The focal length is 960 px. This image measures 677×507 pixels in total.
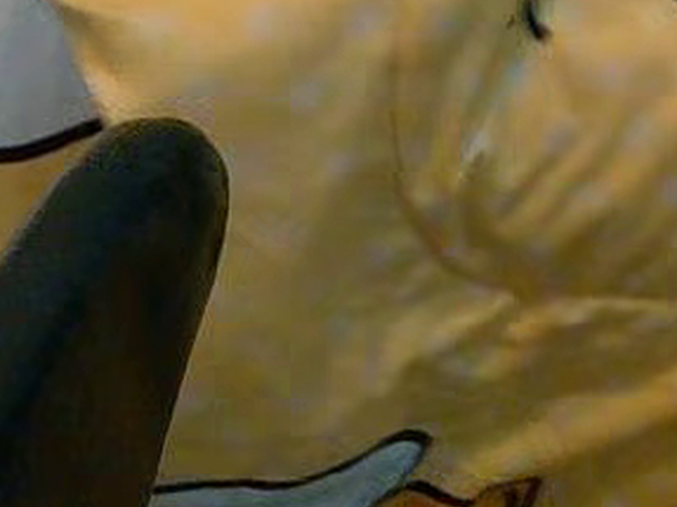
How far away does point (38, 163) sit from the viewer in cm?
33.5

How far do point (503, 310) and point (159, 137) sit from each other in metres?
0.278

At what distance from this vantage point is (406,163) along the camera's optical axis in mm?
307

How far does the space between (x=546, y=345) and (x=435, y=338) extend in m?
0.047

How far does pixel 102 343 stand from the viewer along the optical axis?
7.4 centimetres

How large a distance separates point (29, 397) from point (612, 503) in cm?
42.7

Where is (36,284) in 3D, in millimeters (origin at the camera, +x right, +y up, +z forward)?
(-22, -2, 72)

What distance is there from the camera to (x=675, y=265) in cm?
34.0

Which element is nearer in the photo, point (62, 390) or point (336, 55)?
point (62, 390)

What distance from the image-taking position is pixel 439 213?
324 mm

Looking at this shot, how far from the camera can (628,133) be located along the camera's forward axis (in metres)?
0.313

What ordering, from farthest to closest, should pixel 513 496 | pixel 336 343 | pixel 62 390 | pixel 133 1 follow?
1. pixel 513 496
2. pixel 336 343
3. pixel 133 1
4. pixel 62 390

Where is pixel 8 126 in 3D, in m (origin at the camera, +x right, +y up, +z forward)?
(-0.111, 0.044, 0.332)

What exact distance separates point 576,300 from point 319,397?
101 millimetres

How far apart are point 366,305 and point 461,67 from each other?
87 millimetres

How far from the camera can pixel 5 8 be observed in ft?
1.080

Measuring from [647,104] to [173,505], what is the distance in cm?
23.7

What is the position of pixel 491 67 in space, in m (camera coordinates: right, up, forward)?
(0.050, 0.061, 0.305)

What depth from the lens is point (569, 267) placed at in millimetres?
343

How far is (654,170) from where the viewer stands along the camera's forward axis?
0.318 meters

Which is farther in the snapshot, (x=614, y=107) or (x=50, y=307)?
(x=614, y=107)

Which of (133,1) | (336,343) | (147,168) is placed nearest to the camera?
(147,168)

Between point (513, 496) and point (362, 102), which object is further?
point (513, 496)
